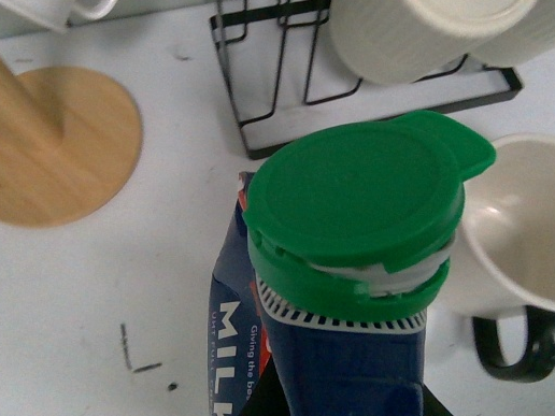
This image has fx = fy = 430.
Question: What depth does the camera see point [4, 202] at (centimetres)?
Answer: 27.6 centimetres.

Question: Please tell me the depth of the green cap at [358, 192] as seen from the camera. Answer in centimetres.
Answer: 6.3 centimetres.

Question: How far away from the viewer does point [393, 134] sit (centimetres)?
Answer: 6.9 centimetres.

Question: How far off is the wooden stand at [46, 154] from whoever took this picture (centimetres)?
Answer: 28.8 centimetres.

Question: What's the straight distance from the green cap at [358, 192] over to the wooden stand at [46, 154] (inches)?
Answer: 11.1 inches.

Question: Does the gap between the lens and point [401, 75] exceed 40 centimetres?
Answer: No.

